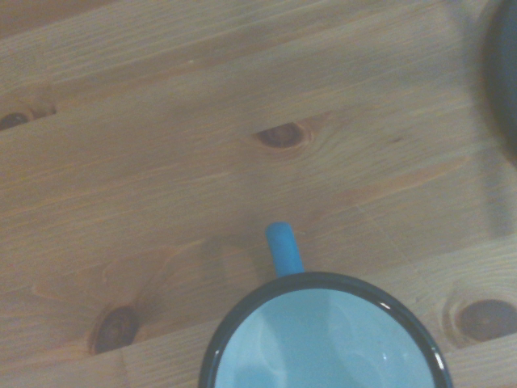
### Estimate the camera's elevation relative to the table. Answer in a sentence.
The camera is 26.3 centimetres above the table.

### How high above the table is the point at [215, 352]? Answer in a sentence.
Relative to the table, the height of the point at [215, 352] is 8.0 centimetres.

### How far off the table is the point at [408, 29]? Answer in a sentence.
Relative to the table, the height of the point at [408, 29] is 0.0 centimetres.

